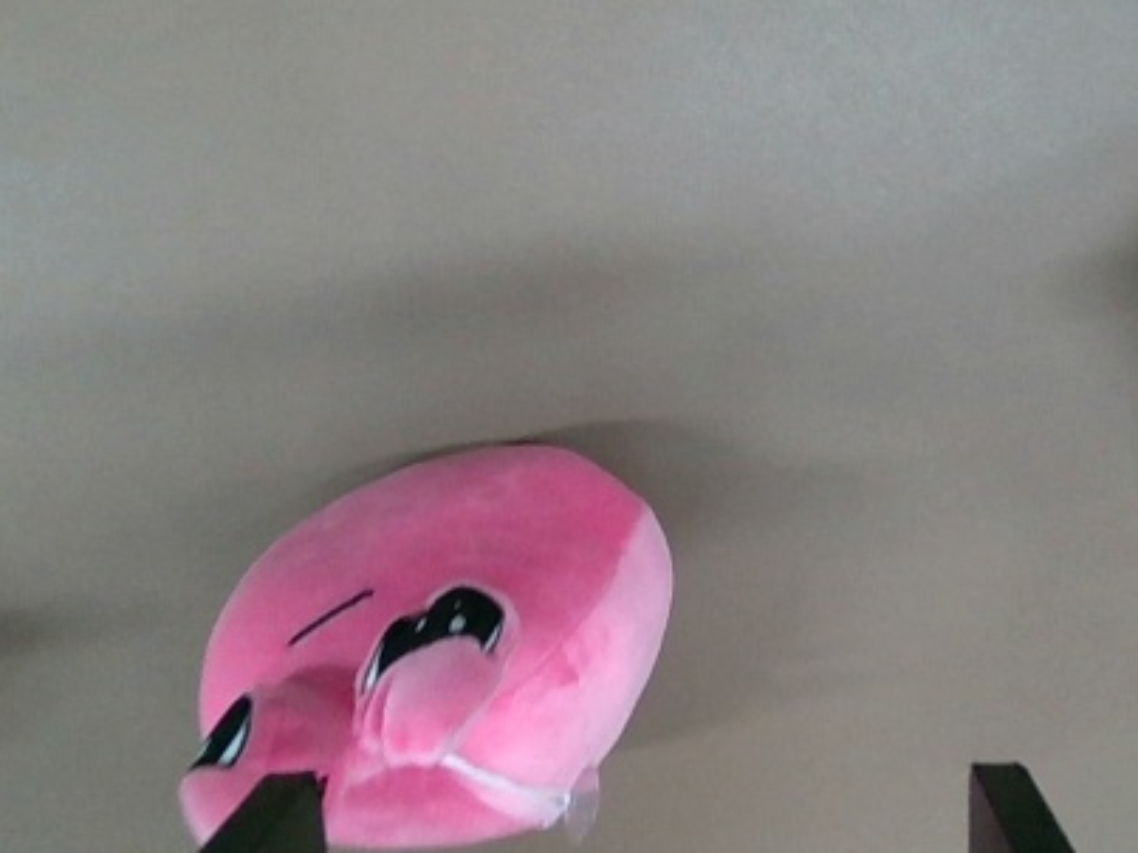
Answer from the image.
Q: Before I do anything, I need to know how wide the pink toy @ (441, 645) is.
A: roughly 160 millimetres
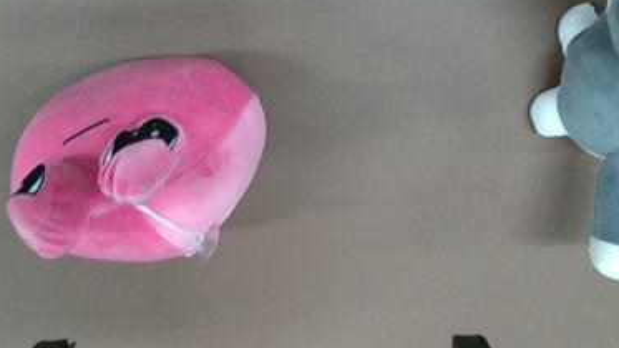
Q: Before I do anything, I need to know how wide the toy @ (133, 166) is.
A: roughly 163 millimetres
